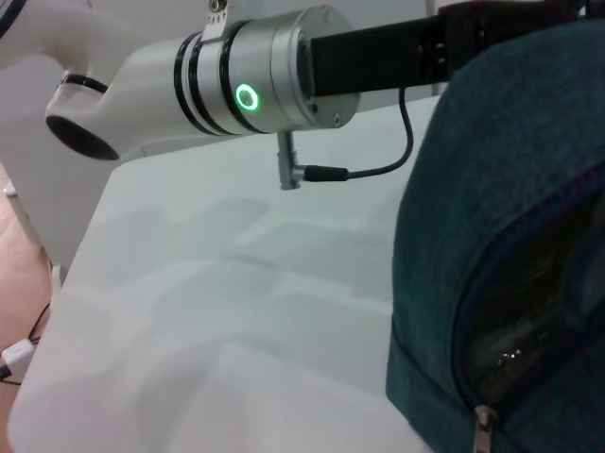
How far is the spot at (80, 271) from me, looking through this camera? 47.4cm
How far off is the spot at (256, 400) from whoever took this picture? 33.2cm
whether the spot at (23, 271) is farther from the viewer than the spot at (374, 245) yes
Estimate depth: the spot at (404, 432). 30.0cm
